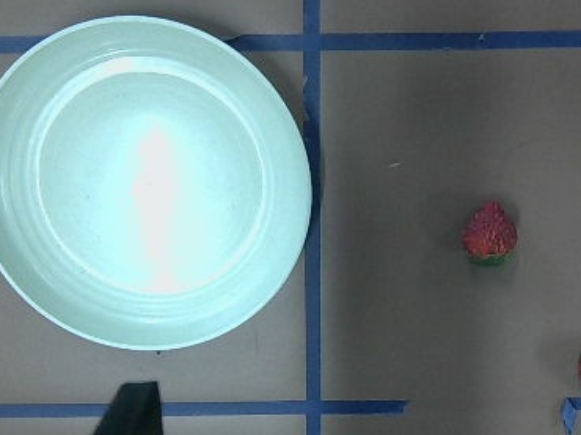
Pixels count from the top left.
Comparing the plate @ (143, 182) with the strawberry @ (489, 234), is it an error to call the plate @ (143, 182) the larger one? no
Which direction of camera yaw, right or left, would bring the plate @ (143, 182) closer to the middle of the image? left
